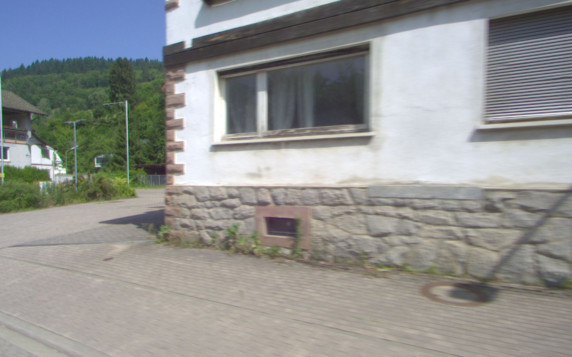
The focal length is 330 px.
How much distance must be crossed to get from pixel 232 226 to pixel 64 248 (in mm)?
3981

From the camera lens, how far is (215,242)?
6356mm

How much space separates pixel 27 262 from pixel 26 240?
2836 millimetres

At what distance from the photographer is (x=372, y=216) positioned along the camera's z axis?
16.5 ft

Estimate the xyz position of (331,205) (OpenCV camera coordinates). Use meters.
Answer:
(0.74, 0.41, 5.34)

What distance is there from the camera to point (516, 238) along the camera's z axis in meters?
4.23

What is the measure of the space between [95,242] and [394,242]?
6523 millimetres

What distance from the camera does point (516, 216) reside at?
425 centimetres

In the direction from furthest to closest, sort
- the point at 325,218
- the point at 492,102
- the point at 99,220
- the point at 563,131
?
the point at 99,220
the point at 325,218
the point at 492,102
the point at 563,131

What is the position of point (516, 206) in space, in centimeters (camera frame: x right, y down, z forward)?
(292, 34, 426)

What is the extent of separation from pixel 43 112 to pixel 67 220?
2900 centimetres

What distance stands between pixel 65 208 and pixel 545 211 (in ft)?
60.1

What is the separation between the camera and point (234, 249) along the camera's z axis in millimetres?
6101

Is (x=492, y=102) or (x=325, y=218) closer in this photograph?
(x=492, y=102)

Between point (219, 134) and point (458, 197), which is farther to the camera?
point (219, 134)

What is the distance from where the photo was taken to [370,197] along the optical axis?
199 inches

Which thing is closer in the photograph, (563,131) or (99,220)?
(563,131)

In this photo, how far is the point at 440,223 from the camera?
15.2ft

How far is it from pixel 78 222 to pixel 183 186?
6.85 metres

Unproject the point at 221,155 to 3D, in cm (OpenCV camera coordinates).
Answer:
(-125, -42, 639)

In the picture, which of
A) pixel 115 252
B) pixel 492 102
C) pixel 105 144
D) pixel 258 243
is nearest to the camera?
pixel 492 102

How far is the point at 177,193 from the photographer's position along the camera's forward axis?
6814 millimetres

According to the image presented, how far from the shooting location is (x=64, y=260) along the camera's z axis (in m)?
6.20
